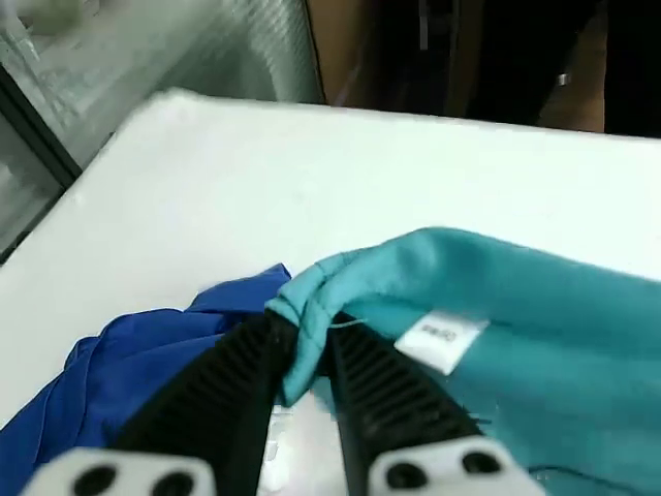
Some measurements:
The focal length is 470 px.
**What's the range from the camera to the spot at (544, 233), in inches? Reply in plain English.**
The camera is separated from the spot at (544, 233) by 17.7 inches.

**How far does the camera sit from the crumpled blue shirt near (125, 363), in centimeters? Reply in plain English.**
The crumpled blue shirt near (125, 363) lies at roughly 34.3 centimeters from the camera.

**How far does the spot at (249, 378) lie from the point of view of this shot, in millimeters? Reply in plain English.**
The camera is separated from the spot at (249, 378) by 102 millimeters.

